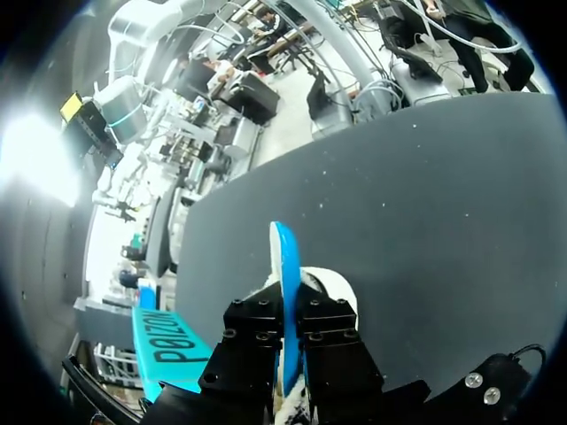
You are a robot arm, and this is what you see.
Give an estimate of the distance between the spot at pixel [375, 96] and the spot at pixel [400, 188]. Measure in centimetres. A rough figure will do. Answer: 90
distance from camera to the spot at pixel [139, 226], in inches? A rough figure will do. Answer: 132
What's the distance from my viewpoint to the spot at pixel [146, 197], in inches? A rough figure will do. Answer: 134
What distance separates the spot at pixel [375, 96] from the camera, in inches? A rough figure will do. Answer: 29
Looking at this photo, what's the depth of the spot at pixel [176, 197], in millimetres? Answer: 1060
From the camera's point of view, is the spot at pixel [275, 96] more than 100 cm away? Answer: Yes.
